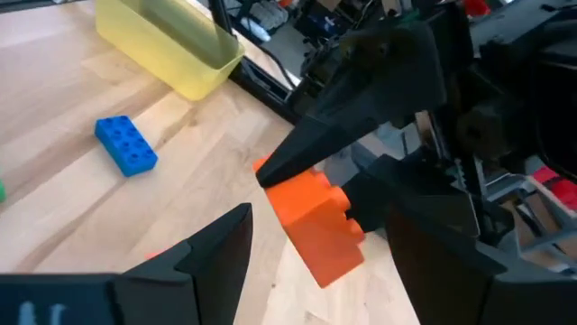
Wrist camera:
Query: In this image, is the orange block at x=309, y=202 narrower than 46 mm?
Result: yes
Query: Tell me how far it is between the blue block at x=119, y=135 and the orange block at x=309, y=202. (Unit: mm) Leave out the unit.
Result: 265
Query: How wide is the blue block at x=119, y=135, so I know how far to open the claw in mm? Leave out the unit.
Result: 34
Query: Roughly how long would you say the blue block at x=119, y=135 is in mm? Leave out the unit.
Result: 67
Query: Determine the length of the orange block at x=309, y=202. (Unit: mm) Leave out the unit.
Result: 40
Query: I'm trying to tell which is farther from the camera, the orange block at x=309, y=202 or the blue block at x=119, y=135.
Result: blue block
